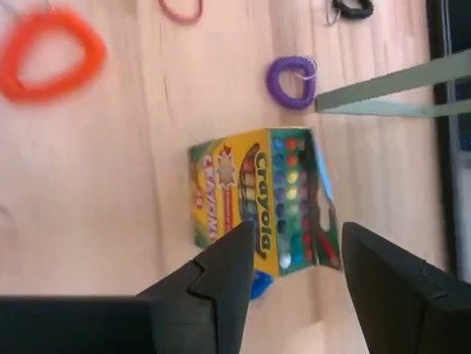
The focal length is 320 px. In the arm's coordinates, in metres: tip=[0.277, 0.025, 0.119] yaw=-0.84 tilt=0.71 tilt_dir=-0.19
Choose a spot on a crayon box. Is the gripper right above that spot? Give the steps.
Crayon box: at (260, 183)
Spot straight below the gripper: (177, 213)
Error right in the picture ≈ 0.013 m
Error up in the picture ≈ 0.019 m
Picture right, in the arm's axes = (cos(yaw), sin(yaw)) = (cos(-0.84), sin(-0.84)) = (0.667, -0.745)
Picture up, in the arm's axes = (-sin(yaw), cos(yaw)) = (0.745, 0.667)
Move = error right × picture right + error up × picture up = 0.013 × (0.667, -0.745) + 0.019 × (0.745, 0.667) = (0.023, 0.003) m
New position = tip + move = (0.277, 0.025) + (0.023, 0.003) = (0.300, 0.028) m
Length of the move = √(0.023² + 0.003²) = 0.023 m
Lined up (within 0.02 m)? 0.023 ≥ 0.02, so no
